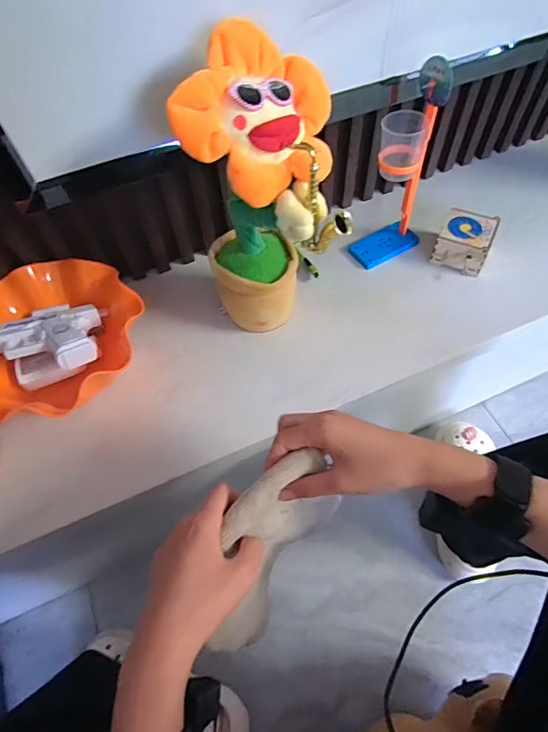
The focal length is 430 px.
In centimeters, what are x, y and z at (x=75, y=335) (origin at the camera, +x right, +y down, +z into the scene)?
(-23.5, -3.6, 50.3)

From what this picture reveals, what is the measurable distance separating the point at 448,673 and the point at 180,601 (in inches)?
23.09

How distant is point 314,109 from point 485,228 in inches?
13.26

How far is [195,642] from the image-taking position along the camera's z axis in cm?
26.4

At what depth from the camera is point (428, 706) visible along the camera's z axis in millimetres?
627

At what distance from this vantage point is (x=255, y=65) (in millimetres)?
364

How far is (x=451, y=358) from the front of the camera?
54.2 cm

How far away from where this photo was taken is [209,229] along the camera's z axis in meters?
0.634

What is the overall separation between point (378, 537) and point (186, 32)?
29.47 inches

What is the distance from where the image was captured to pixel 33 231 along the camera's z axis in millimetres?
518

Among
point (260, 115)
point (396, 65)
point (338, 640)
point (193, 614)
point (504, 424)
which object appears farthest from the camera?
point (504, 424)

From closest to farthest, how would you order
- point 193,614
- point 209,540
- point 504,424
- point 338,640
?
point 193,614 → point 209,540 → point 338,640 → point 504,424

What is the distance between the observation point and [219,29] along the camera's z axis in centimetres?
34.1

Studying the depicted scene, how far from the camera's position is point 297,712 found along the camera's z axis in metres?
0.633

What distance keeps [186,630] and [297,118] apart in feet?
1.333

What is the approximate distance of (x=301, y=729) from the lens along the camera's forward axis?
62.3 centimetres

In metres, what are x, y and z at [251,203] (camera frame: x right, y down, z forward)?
(-0.021, -0.150, 0.393)

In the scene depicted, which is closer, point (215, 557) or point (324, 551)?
point (215, 557)

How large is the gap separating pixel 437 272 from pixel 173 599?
54.9cm

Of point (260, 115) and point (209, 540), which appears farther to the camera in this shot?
point (260, 115)

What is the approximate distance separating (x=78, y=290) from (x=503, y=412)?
78.9cm

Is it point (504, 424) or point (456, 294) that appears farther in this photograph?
point (504, 424)

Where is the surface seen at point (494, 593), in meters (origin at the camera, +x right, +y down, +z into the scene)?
(0.363, 0.374, 0.700)
